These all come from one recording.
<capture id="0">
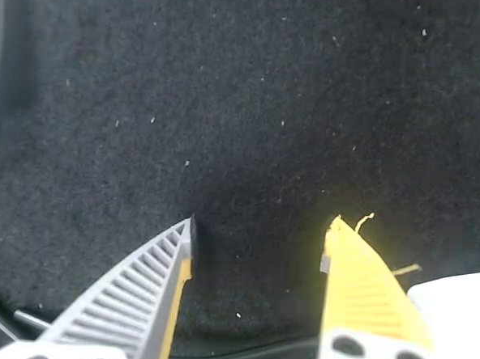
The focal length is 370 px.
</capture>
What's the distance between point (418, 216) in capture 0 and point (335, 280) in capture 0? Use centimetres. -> About 5.5 centimeters
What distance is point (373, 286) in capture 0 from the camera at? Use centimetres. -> About 9.4 centimeters
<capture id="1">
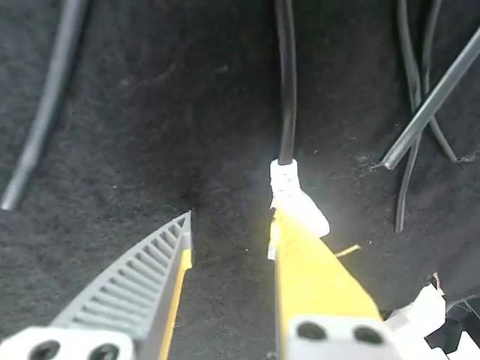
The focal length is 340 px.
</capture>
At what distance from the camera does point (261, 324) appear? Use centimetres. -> About 19.6 centimeters
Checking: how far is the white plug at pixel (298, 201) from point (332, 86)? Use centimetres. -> About 4.4 centimeters
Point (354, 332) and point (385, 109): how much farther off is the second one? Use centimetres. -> About 3.7 centimeters
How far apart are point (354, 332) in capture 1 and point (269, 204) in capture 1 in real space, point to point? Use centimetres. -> About 6.2 centimeters
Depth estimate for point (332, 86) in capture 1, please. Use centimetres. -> About 10.2 centimeters
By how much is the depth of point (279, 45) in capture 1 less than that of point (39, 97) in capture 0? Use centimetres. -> 2.0 centimeters
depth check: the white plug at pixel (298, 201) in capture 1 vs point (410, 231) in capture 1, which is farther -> Point (410, 231) in capture 1
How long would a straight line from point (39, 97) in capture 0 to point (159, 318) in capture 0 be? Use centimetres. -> About 7.4 centimeters
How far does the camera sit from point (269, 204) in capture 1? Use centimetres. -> About 13.1 centimeters
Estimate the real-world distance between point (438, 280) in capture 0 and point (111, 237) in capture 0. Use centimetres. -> About 11.7 centimeters
